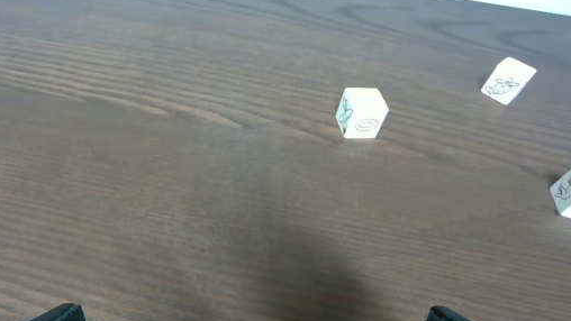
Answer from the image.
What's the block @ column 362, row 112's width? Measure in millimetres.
About 42mm, judging by the image.

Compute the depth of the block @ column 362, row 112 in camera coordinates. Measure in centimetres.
Depth: 29.3cm.

